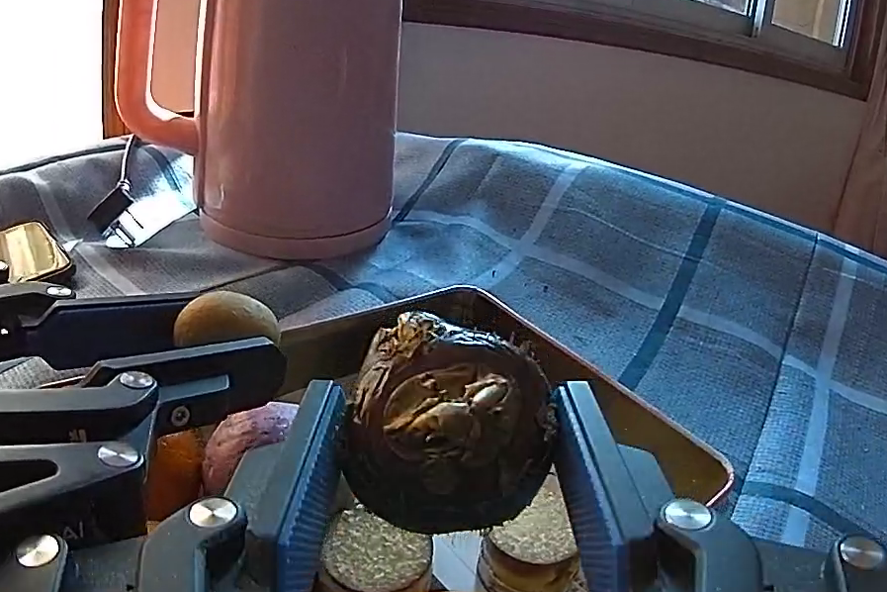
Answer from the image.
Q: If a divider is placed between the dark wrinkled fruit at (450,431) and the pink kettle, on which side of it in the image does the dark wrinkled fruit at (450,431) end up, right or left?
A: Right
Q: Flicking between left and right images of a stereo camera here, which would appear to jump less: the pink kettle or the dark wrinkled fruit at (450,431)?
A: The pink kettle
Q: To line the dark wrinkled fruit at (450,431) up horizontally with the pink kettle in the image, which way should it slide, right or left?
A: Left
